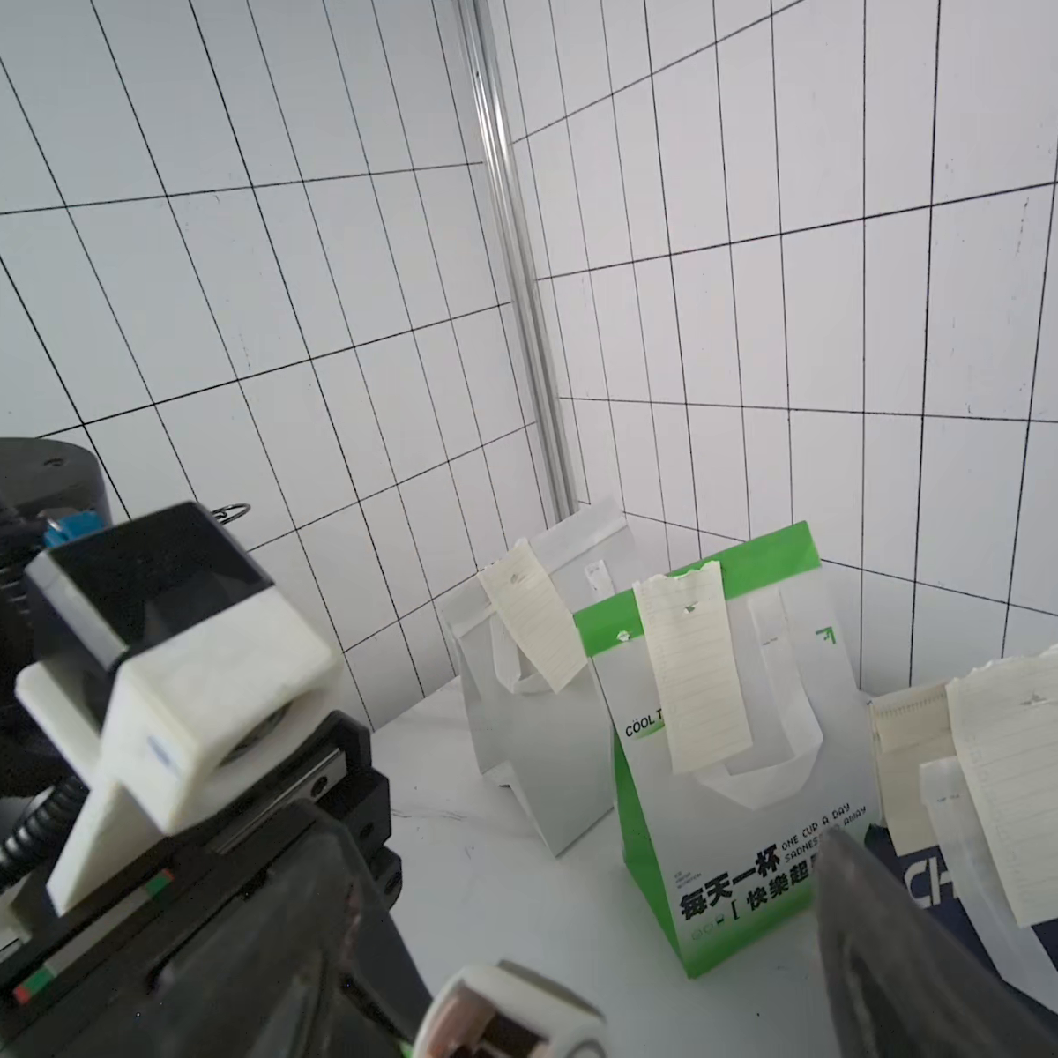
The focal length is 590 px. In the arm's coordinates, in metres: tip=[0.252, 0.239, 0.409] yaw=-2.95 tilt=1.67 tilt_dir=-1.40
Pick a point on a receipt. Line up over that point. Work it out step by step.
Receipt: pixel (696, 677)
Where the gripper would land: (609, 1021)
Error right in the image ≈ 0.058 m
Error up in the image ≈ 0.298 m
Image right, in the arm's axes = (cos(yaw), sin(yaw)) = (cos(-2.95), sin(-2.95)) = (-0.982, -0.190)
Image up, in the arm's axes = (-sin(yaw), cos(yaw)) = (0.190, -0.982)
Move = error right * image right + error up * image up = 0.058 * (-0.982, -0.190) + 0.298 * (0.190, -0.982) = (0.000, -0.304) m
Target = tip + move = (0.252, 0.239) + (0.000, -0.304) = (0.252, -0.065) m
Length of the move = sqrt(0.000^2 + (-0.304)^2) = 0.304 m
Lined up already (within 0.02 m)? 0.304 >= 0.02, so no
